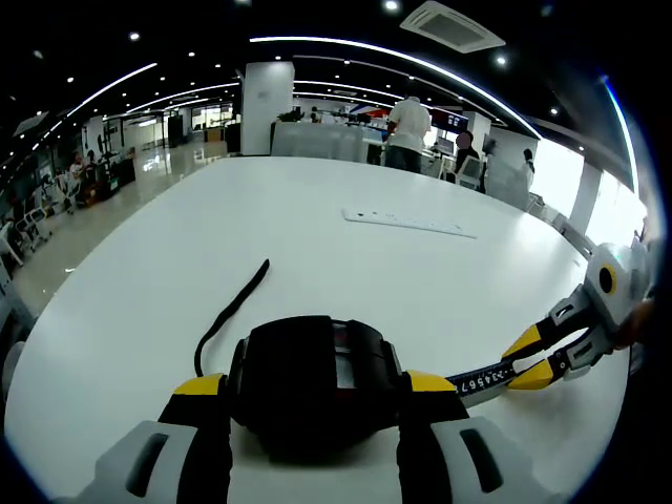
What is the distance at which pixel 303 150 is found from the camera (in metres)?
1.018

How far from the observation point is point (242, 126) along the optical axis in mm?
4118

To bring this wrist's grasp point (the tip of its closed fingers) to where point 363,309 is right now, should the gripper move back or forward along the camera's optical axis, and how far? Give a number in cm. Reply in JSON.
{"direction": "forward", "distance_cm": 9.7}

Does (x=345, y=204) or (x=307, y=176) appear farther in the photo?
(x=307, y=176)

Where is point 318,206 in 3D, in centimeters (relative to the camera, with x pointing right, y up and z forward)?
(-0.7, 11.1, 40.4)

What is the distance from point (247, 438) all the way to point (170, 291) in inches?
6.66

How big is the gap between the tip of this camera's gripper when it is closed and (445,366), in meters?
0.120

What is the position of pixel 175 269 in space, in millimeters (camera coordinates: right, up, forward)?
(-176, -4, 226)

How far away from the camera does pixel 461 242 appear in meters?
0.364

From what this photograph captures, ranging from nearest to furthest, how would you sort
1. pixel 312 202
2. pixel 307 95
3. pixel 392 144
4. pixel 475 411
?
pixel 475 411 → pixel 312 202 → pixel 392 144 → pixel 307 95

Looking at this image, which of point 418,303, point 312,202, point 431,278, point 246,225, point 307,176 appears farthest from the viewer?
point 307,176

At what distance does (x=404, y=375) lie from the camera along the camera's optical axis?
91 mm

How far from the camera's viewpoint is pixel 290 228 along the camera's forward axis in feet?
1.069

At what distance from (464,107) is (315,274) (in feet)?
23.489

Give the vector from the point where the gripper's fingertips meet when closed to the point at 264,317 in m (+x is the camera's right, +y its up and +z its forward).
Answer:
(-0.056, 0.012, 0.076)

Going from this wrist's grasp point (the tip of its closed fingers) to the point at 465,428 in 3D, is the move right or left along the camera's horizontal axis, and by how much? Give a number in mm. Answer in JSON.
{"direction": "right", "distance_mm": 45}

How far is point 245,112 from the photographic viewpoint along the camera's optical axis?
3.961 meters

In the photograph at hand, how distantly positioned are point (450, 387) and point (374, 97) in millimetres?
6924

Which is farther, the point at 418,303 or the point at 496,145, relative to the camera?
the point at 496,145

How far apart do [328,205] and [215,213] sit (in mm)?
208

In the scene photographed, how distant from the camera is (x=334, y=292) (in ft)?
0.743

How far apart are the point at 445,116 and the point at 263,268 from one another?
4730 millimetres

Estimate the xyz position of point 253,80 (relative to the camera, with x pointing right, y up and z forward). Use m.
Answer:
(-1.566, 4.234, 3.575)

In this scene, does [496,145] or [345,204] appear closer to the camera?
[345,204]

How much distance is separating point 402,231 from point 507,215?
2.264ft

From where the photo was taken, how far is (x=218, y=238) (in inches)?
11.23

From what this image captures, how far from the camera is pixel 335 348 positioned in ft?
0.265
